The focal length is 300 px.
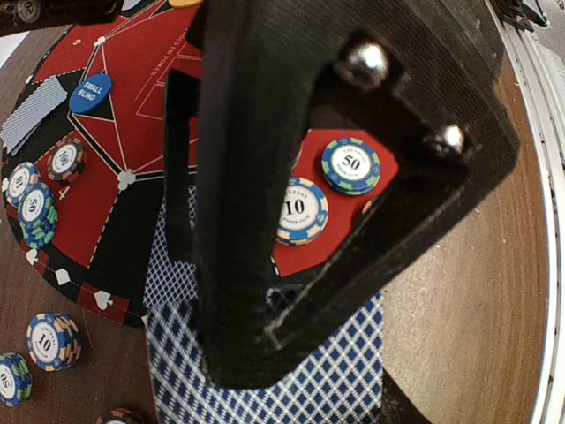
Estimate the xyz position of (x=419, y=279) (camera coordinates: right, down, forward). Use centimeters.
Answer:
(8.6, 3.9, 18.2)

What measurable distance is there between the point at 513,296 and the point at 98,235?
1.019 feet

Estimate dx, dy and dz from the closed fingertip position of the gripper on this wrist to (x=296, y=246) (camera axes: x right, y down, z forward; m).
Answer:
(0.002, -0.037, 0.090)

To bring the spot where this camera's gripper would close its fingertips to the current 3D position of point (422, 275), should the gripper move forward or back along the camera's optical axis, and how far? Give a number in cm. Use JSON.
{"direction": "forward", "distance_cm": 9.0}

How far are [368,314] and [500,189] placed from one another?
21.7cm

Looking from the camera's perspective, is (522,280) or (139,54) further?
(139,54)

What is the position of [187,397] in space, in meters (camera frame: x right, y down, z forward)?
(-0.021, 0.036, 0.050)

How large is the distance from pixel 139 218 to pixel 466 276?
231 mm

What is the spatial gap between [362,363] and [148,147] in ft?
0.685

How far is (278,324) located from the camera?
0.057m

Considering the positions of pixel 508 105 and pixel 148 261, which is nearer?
pixel 148 261

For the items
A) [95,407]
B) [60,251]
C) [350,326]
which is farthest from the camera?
[60,251]

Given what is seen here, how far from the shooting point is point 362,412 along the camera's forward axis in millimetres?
62

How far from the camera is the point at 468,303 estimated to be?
17.7cm

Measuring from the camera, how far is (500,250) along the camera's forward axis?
18.9 cm

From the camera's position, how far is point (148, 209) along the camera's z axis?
0.620 ft

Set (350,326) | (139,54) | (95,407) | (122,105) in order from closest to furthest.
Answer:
(350,326), (95,407), (122,105), (139,54)

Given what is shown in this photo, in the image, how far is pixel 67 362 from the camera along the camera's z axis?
145 mm

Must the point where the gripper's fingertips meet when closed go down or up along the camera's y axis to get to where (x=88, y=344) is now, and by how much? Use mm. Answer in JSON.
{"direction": "down", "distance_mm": 32}

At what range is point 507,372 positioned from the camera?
16.0 cm

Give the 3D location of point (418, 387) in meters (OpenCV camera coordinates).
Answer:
(0.082, 0.107, 0.159)

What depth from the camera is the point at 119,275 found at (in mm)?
174

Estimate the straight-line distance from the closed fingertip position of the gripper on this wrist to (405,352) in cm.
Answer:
10.8

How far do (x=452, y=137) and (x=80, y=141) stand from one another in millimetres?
255

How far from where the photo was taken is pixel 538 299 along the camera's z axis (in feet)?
0.580

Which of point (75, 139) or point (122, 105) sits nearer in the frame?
point (75, 139)

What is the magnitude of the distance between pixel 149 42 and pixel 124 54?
0.029 meters
